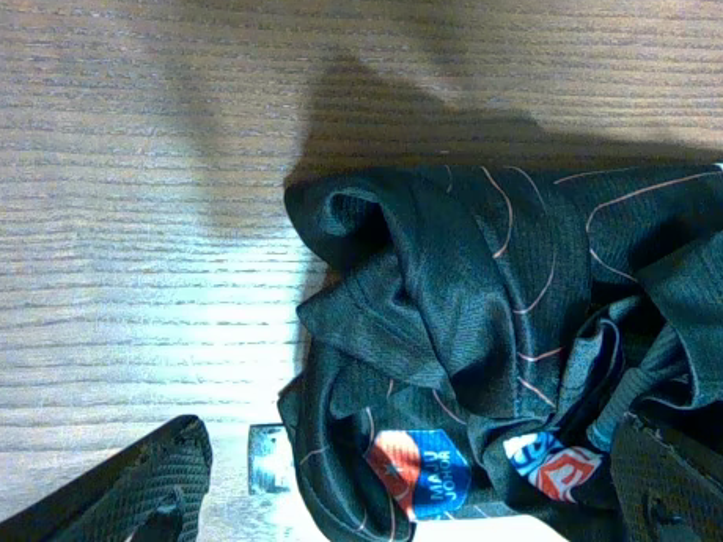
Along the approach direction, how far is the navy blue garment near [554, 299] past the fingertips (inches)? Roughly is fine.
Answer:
2 inches
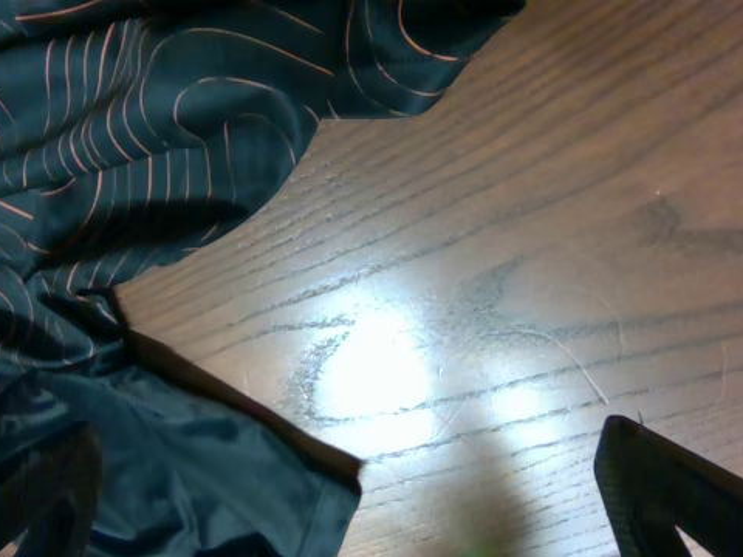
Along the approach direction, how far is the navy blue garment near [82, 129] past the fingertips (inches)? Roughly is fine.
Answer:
5 inches
